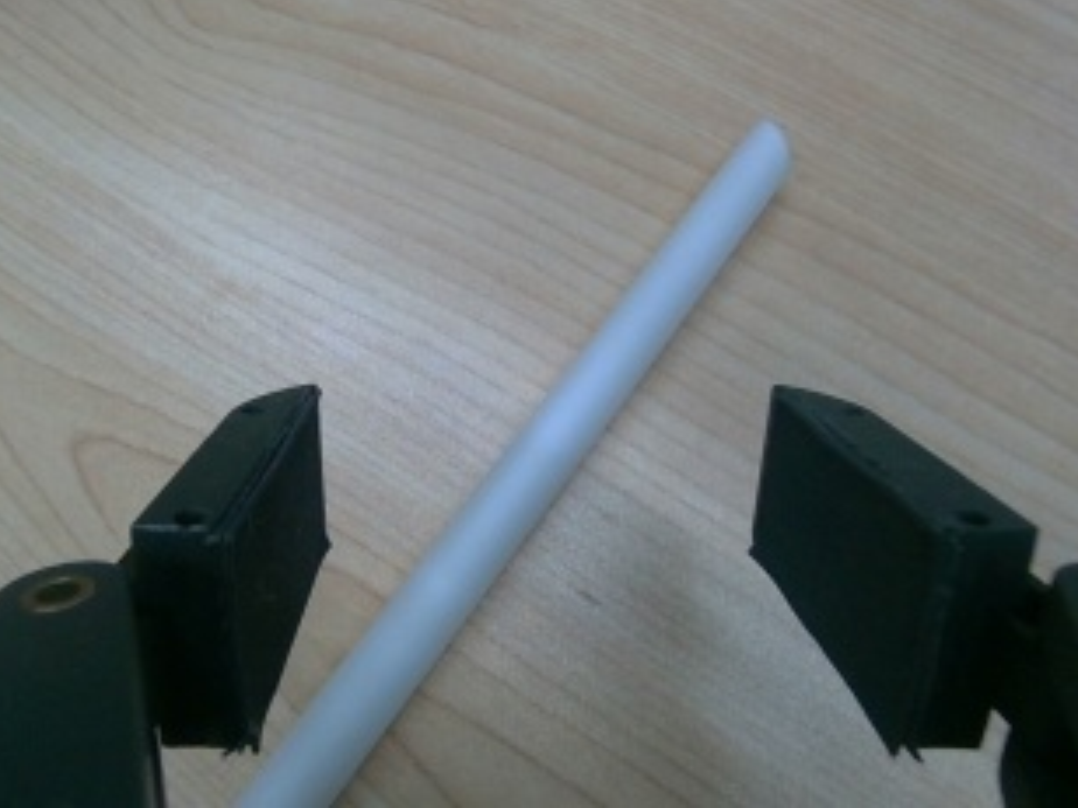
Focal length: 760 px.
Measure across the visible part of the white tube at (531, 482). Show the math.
Real span ≈ 1.1 cm
Edge pixels: (502, 461), (553, 499)
Span in the image = √((553 - 502)² + (499 - 461)²) = 64 px
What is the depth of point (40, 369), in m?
0.152
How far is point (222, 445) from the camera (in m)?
0.080
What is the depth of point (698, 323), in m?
0.151
